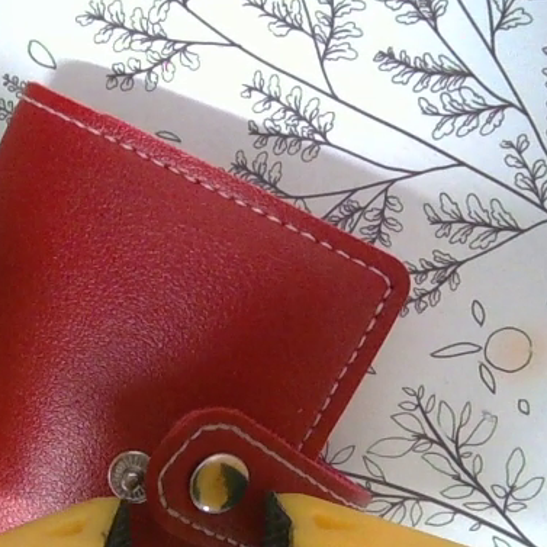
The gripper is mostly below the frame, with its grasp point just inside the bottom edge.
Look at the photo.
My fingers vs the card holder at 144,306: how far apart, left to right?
0.9 cm to the left
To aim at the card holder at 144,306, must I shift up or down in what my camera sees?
up
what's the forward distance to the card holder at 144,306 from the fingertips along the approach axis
1.5 cm
